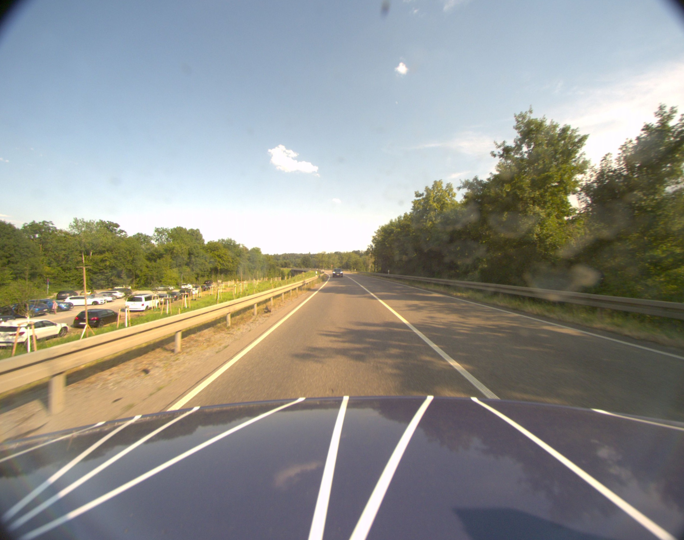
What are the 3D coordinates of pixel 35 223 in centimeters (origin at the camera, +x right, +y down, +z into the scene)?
(-6542, -983, 5454)

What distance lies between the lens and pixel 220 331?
264 inches

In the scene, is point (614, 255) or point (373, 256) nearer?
point (614, 255)

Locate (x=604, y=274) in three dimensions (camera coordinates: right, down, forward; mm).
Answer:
(9309, 159, 8615)

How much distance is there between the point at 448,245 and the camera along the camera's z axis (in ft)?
74.1

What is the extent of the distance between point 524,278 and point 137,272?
79.6 meters

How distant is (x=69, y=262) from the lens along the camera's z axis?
59014mm

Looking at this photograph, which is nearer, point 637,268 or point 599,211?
point 637,268

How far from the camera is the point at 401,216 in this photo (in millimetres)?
40185

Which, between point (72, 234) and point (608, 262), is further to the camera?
point (72, 234)

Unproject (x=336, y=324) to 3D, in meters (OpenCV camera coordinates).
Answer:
(-0.16, 1.66, 7.50)

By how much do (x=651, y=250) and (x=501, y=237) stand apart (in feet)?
20.4

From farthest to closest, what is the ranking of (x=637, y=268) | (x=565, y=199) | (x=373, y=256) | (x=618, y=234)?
(x=373, y=256) → (x=565, y=199) → (x=618, y=234) → (x=637, y=268)

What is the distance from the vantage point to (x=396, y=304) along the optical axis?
1133cm

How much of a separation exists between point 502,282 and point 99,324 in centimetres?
3129

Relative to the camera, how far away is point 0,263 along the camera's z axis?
34.0m

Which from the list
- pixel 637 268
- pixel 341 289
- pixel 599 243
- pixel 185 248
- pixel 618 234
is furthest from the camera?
pixel 185 248

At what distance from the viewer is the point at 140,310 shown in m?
29.6

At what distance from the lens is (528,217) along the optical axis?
11671 mm

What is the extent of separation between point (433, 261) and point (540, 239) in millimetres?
14440

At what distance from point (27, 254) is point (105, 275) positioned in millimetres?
20237

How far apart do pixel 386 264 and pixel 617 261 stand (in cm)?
4188

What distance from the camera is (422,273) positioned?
1068 inches
